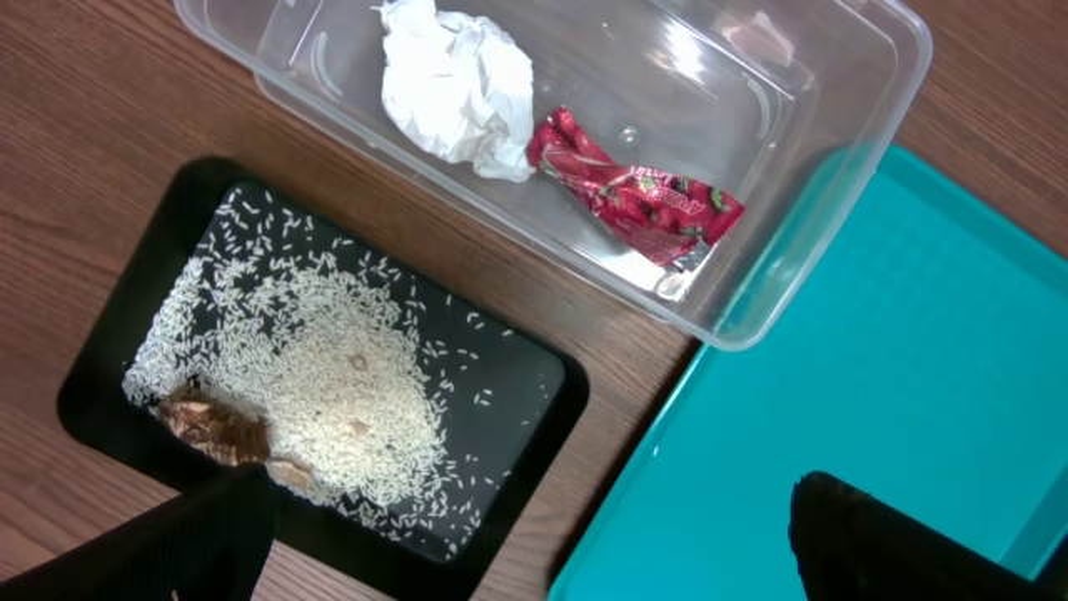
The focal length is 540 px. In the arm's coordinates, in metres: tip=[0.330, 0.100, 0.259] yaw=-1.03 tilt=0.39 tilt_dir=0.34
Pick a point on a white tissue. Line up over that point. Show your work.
White tissue: at (458, 82)
Going straight down, the gripper lands at: (502, 323)
Error right in the image: about -0.027 m
Error up in the image: about 0.140 m
Image right, in the arm's axes = (cos(yaw), sin(yaw)) = (cos(-1.03), sin(-1.03)) = (0.515, -0.857)
Image up, in the arm's axes = (-sin(yaw), cos(yaw)) = (0.857, 0.515)
Move = error right * image right + error up * image up = -0.027 * (0.515, -0.857) + 0.140 * (0.857, 0.515) = (0.106, 0.095) m
Target = tip + move = (0.330, 0.100) + (0.106, 0.095) = (0.436, 0.195) m
Distance to move = sqrt(0.106^2 + 0.095^2) = 0.142 m
Lined up already (within 0.02 m)? 0.142 >= 0.02, so no
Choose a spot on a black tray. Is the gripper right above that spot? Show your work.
Black tray: at (513, 433)
Going straight down, the gripper lands at: (502, 323)
Error right in the image: about 0.008 m
Error up in the image: about -0.075 m
Image right, in the arm's axes = (cos(yaw), sin(yaw)) = (cos(-1.03), sin(-1.03)) = (0.515, -0.857)
Image up, in the arm's axes = (-sin(yaw), cos(yaw)) = (0.857, 0.515)
Move = error right * image right + error up * image up = 0.008 * (0.515, -0.857) + (-0.075) * (0.857, 0.515) = (-0.060, -0.045) m
Target = tip + move = (0.330, 0.100) + (-0.060, -0.045) = (0.270, 0.055) m
Distance to move = sqrt((-0.060)^2 + (-0.045)^2) = 0.075 m
Lined up (within 0.02 m)? 0.075 >= 0.02, so no
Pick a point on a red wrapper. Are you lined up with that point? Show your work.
Red wrapper: at (664, 211)
Going straight down, the gripper lands at: (502, 323)
Error right in the image: about 0.092 m
Error up in the image: about 0.071 m
Image right, in the arm's axes = (cos(yaw), sin(yaw)) = (cos(-1.03), sin(-1.03)) = (0.515, -0.857)
Image up, in the arm's axes = (-sin(yaw), cos(yaw)) = (0.857, 0.515)
Move = error right * image right + error up * image up = 0.092 * (0.515, -0.857) + 0.071 * (0.857, 0.515) = (0.108, -0.042) m
Target = tip + move = (0.330, 0.100) + (0.108, -0.042) = (0.438, 0.058) m
Distance to move = sqrt(0.108^2 + (-0.042)^2) = 0.116 m
Lined up (within 0.02 m)? 0.116 >= 0.02, so no
